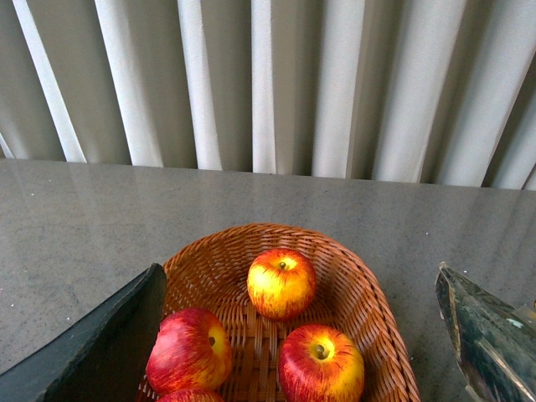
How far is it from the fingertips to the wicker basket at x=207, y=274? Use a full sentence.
The straight-line distance between the gripper tips and the wicker basket is 31.5 cm.

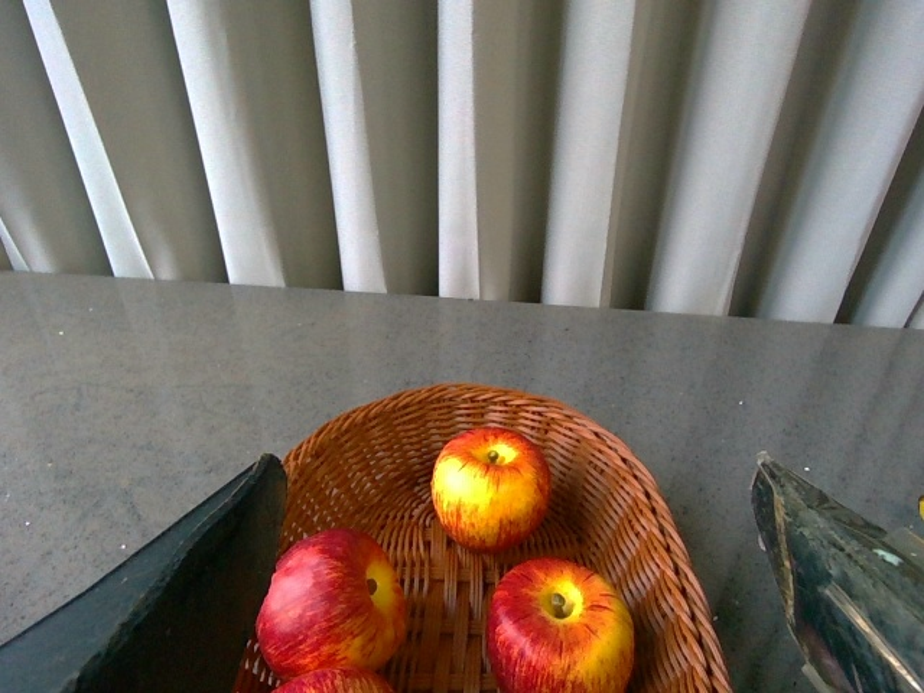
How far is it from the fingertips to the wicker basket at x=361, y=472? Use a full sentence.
The straight-line distance between the gripper tips and the wicker basket is 31.4 cm.

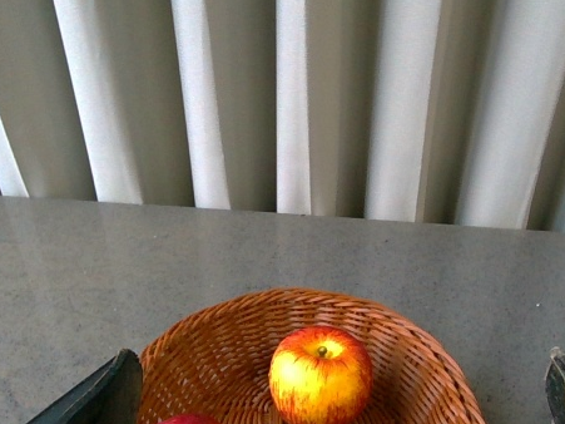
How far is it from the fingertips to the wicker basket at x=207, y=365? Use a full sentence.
The straight-line distance between the gripper tips and the wicker basket is 31.4 cm.

